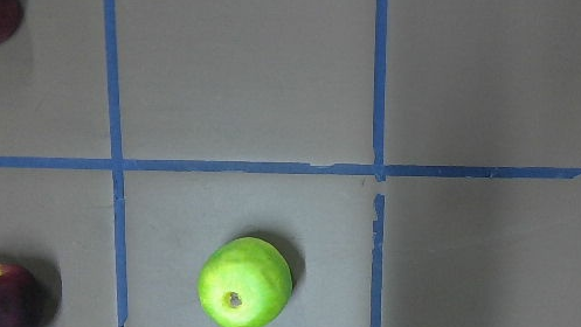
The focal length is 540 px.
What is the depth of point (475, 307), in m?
0.512
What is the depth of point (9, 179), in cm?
49.9
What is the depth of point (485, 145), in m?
0.490
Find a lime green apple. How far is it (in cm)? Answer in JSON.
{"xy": [244, 285], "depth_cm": 44.6}
